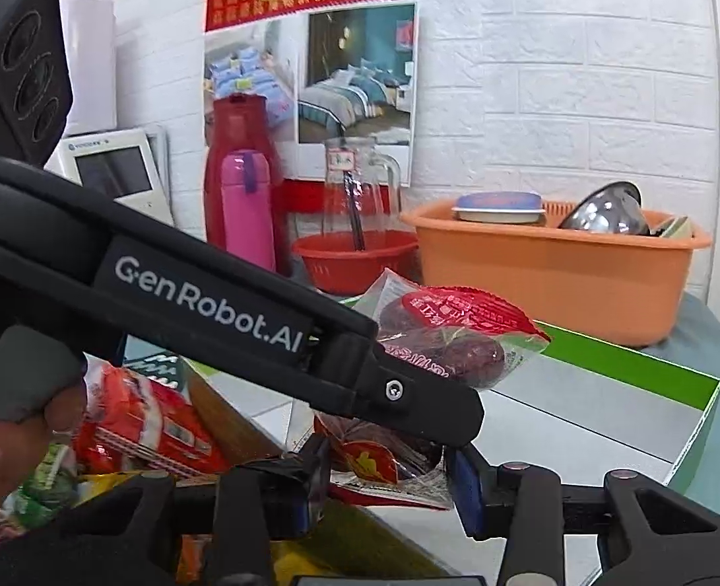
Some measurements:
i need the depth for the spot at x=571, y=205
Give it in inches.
Close to 24.2 inches.

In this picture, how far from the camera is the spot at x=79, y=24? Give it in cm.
I'd estimate 69.2 centimeters.

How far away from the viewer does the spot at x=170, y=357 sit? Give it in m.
Maybe 0.469 meters.

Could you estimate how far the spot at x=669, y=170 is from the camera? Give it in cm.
55.7 centimeters, roughly.

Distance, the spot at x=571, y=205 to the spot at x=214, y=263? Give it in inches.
Around 24.6 inches, point to point.

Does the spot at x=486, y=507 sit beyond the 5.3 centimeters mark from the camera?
Yes

